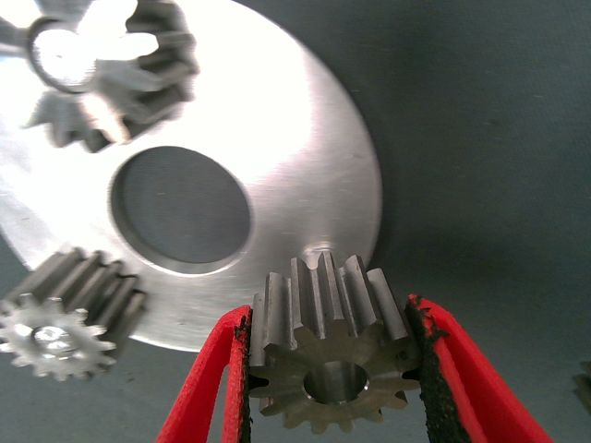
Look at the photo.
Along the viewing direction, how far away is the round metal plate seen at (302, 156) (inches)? 4.4 in
